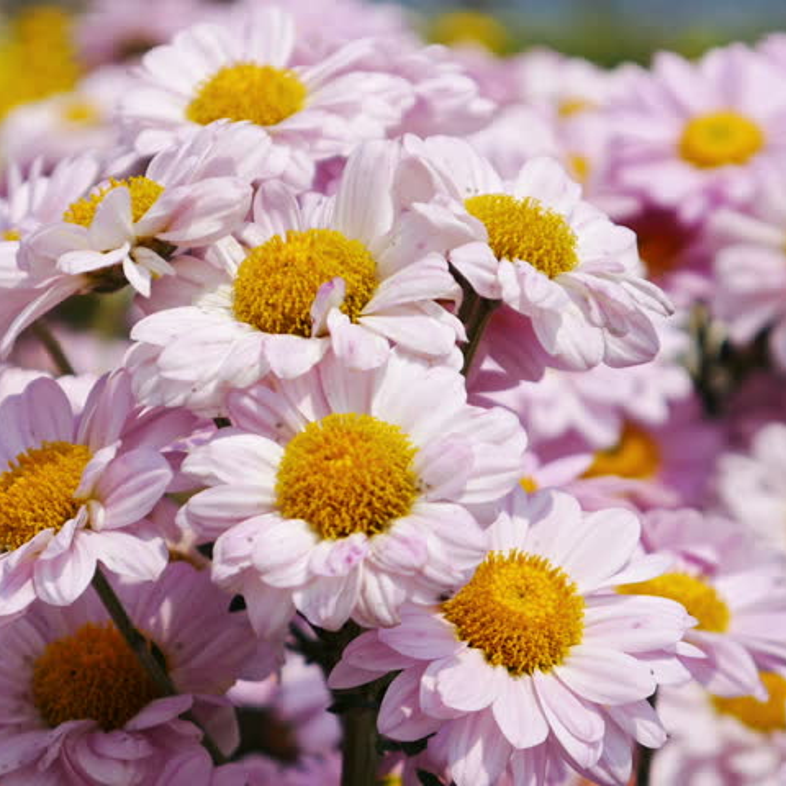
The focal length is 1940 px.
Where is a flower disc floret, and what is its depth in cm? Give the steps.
Location: (300, 279)
Edges: (233, 300), (372, 257)
Apparent size = √((372 − 233)² + (300 − 257)²) = 145 px
Actual size ≈ 2.0 cm
Distance from the camera = focal length × actual size ÷ apparent size = 1940 × 2.0 ÷ 145 = 26.8 cm
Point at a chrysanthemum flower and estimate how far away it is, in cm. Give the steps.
Location: (351, 492)
Edges: (203, 534), (521, 433)
Apparent size = √((521 − 203)² + (534 − 433)²) = 334 px
Actual size ≈ 4.3 cm
Distance from the camera = focal length × actual size ÷ apparent size = 1940 × 4.3 ÷ 334 = 25.0 cm
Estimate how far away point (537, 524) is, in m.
0.280
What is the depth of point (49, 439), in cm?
27.9
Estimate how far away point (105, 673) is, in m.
0.283
